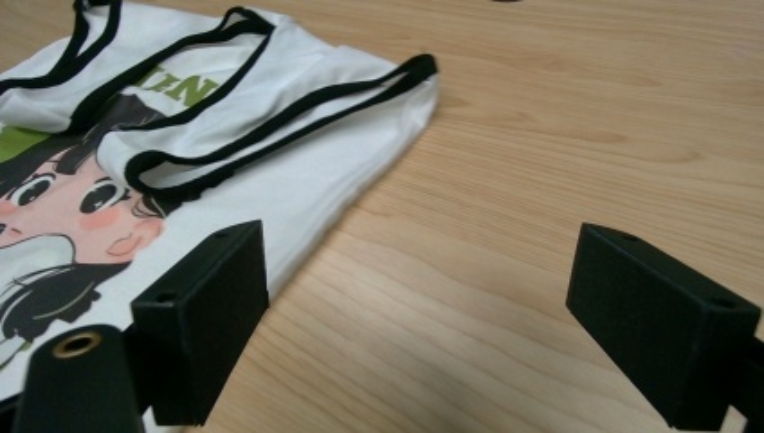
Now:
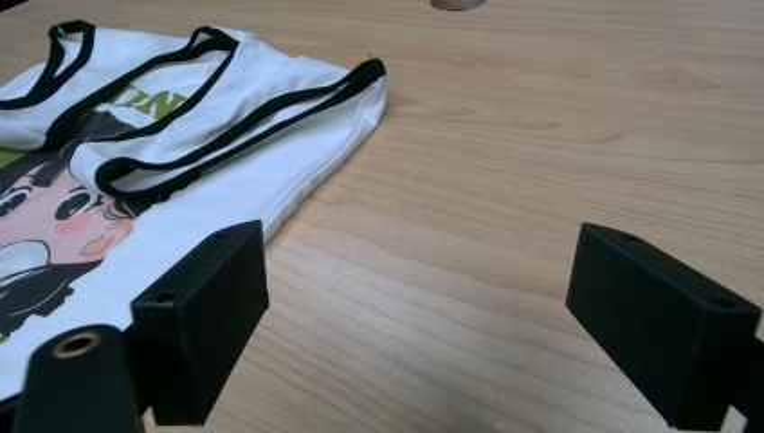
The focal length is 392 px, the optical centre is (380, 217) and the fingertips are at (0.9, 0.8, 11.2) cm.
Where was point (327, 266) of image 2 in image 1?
[374, 286]
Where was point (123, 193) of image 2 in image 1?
[153, 190]
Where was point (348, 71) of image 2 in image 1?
[396, 65]
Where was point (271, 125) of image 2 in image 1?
[311, 121]
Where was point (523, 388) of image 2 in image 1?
out of view
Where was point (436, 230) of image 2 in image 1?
[493, 251]
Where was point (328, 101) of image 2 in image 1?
[375, 98]
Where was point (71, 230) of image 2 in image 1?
[97, 225]
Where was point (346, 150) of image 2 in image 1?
[394, 154]
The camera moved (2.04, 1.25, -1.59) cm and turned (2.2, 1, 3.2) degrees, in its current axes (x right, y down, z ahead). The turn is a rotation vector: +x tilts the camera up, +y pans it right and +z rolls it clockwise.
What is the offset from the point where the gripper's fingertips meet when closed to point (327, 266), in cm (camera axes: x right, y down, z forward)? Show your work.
Same point in image 1: (374, 286)
Lens distortion: small
Without the rotation = (374, 286) rotated by (-2.2, -1, -3.2) degrees = (371, 302)
Parallax in x = 371 - 327 = 44 px
Pixels from centre = 371 - 380 = -9 px
Depth = (focal length * move right - pixels from centre * move ahead) / parallax = (392 * 2.04 - (-9) * (-1.59)) / 44 = (799.68 - 14.31) / 44 = 785.37 / 44 = 17.8 cm
Right of the camera = (x - centre x) * depth / focal length = (327 - 380) * 17.8 / 392 = -2.4 cm
Down from the camera = (y - centre y) * depth / focal length = (266 - 217) * 17.8 / 392 = 2.2 cm
Offset = (right, down, depth) - fingertips = (-2.4, 2.2, 17.8) - (0.9, 0.8, 11.2) = (-3.3, 1.4, 6.6) cm
Between the fingers? no
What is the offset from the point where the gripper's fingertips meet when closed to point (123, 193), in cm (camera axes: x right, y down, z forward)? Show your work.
Same point in image 1: (153, 190)
Lens distortion: small
Without the rotation = (153, 190) rotated by (-2.2, -1, -3.2) degrees = (143, 218)
Parallax in y = 218 - 193 = 25 px
Pixels from centre = 218 - 217 = 1 px
Depth = (focal length * move down - pixels from centre * move ahead) / parallax = (392 * 1.25 - 1 * (-1.59)) / 25 = (490 - (-1.59)) / 25 = 491.59 / 25 = 19.7 cm
Right of the camera = (x - centre x) * depth / focal length = (123 - 380) * 19.7 / 392 = -12.9 cm
Down from the camera = (y - centre y) * depth / focal length = (193 - 217) * 19.7 / 392 = -1.2 cm
Offset = (right, down, depth) - fingertips = (-12.9, -1.2, 19.7) - (0.9, 0.8, 11.2) = (-13.8, -2.0, 8.5) cm
Between the fingers? no
